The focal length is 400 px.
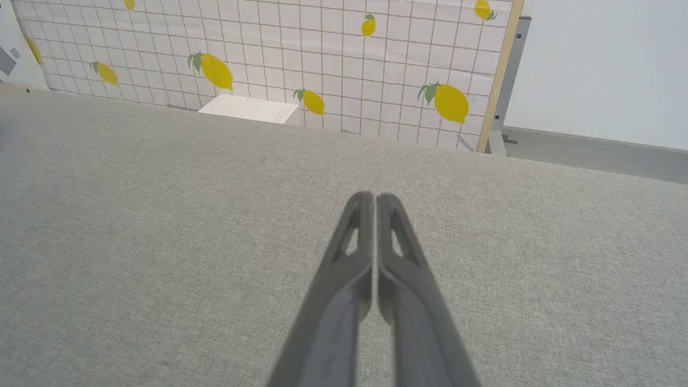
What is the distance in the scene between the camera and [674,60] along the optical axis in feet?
2.618

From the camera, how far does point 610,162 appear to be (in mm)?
961

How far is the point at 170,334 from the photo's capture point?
234 mm

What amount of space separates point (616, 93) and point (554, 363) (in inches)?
34.64

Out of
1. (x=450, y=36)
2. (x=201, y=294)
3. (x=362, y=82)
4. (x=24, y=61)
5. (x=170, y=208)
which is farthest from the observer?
(x=24, y=61)

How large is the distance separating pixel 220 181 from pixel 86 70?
0.922 metres

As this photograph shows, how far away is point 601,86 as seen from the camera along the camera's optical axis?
86.9cm

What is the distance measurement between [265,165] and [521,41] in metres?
0.725

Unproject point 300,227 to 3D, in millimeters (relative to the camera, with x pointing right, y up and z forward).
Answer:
(-33, -26, 306)

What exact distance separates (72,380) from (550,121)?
3.344 ft

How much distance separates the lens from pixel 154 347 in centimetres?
22.8

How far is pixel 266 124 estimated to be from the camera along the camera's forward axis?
437 millimetres

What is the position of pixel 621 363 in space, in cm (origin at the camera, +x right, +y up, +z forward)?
(16.0, -9.9, 22.7)

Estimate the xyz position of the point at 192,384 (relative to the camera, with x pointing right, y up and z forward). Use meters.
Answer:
(-0.079, -0.099, 0.214)

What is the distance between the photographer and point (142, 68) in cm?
96.5

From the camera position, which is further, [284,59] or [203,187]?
[284,59]

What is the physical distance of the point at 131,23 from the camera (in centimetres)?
89.6

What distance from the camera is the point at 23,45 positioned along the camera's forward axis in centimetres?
101.3

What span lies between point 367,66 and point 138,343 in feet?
2.295

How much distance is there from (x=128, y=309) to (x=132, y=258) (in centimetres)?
4.3

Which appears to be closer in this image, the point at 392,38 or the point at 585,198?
the point at 585,198

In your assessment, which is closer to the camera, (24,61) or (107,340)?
(107,340)

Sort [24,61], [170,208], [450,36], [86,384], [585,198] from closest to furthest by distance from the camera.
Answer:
1. [86,384]
2. [170,208]
3. [585,198]
4. [450,36]
5. [24,61]
